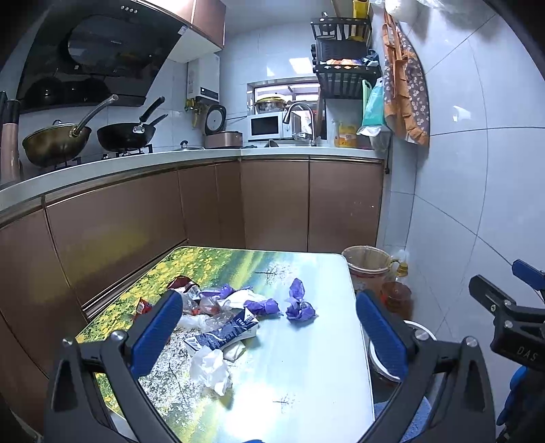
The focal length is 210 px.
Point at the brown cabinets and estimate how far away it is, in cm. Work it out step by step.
Location: (272, 204)
Opposite edges: (243, 205), (308, 205)
Size in pixels = 308 − 243 = 65 px
Physical size ≈ 44.1 cm
Depth = focal length × physical size / size in pixels = 210 × 44.1 / 65 = 142.5 cm
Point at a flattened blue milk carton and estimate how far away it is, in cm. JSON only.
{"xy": [224, 332], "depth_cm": 31.2}
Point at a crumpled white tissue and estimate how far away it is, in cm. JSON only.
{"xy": [209, 369], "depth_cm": 23.2}
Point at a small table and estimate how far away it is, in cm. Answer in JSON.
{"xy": [306, 375], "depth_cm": 26.5}
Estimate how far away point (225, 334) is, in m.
0.310
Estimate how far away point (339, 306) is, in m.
0.413
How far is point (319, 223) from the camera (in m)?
1.301
